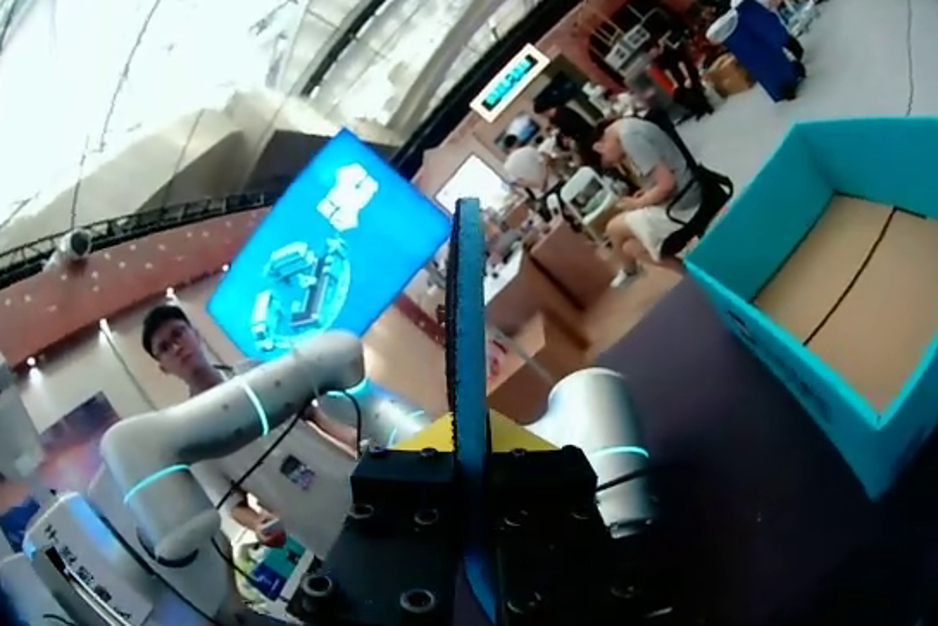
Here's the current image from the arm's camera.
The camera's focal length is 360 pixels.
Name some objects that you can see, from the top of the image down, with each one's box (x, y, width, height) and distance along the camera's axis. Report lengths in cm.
- black cap: [533, 88, 27, 26]; 599.2 cm
- large blue screen: [207, 131, 243, 229]; 135.2 cm
- white chair: [560, 166, 59, 67]; 358.5 cm

